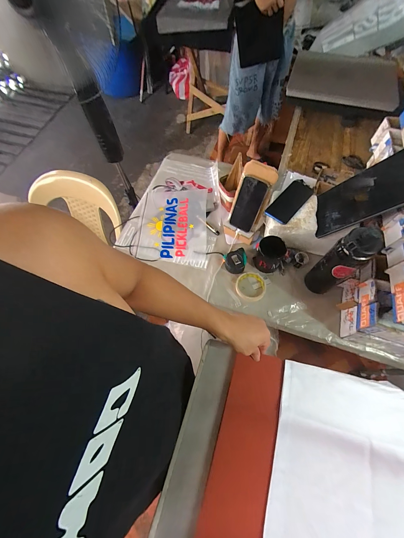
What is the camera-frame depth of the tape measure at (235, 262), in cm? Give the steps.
Edge pixels: (238, 248), (238, 274)
Actual size across the line of sight ≈ 8.6 cm
Apparent size = 274 − 248 = 26 px
Focal length ≈ 230 px
Depth = focal length × actual size ÷ apparent size = 230 × 8.6 ÷ 26 = 76.1 cm
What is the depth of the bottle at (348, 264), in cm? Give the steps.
Edge pixels: (310, 291), (379, 228)
Actual size across the line of sight ≈ 24.8 cm
Apparent size = √((379 − 310)² + (291 − 228)²) = 93 px
Depth = focal length × actual size ÷ apparent size = 230 × 24.8 ÷ 93 = 61.3 cm
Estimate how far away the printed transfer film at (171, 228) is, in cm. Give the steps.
Edge pixels: (171, 190), (171, 262)
Actual size across the line of sight ≈ 26.5 cm
Apparent size = 262 − 190 = 72 px
Depth = focal length × actual size ÷ apparent size = 230 × 26.5 ÷ 72 = 84.7 cm
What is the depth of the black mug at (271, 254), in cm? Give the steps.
Edge pixels: (277, 236), (262, 272)
Actual size across the line of sight ≈ 12.4 cm
Apparent size = √((277 − 262)² + (272 − 236)²) = 39 px
Depth = focal length × actual size ÷ apparent size = 230 × 12.4 ÷ 39 = 73.1 cm
